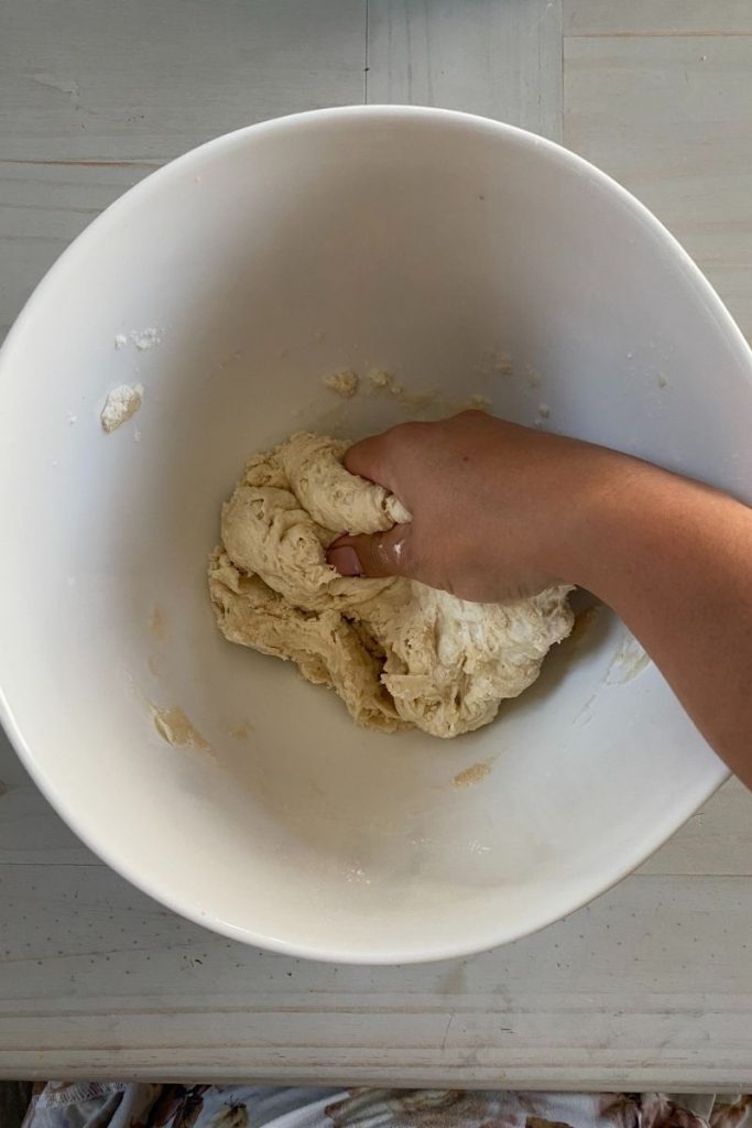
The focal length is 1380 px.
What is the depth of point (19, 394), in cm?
63.4
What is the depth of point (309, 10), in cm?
78.5
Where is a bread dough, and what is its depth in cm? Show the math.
Pixel: (361, 616)
Edge pixels: (222, 508), (507, 697)
Size in the image = √((507 - 222)² + (697 - 508)²) = 342 px
True size ≈ 19.0 cm
Distance from the camera = focal length × true size / size in the image = 1380 × 19.0 / 342 = 76.7 cm
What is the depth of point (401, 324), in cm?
75.8
